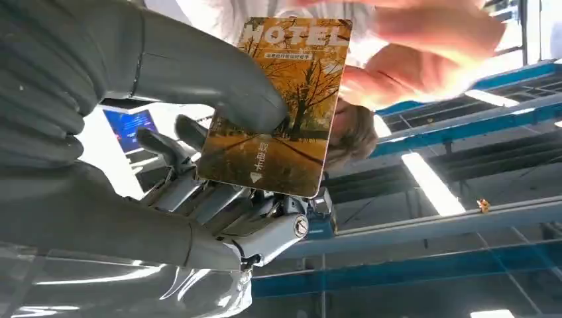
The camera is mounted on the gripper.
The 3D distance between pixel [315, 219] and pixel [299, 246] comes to 38 cm.
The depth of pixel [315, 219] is 231 cm.
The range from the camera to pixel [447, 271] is 210 cm.
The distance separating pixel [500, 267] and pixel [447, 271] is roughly 36 cm.
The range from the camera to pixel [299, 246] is 254 cm.
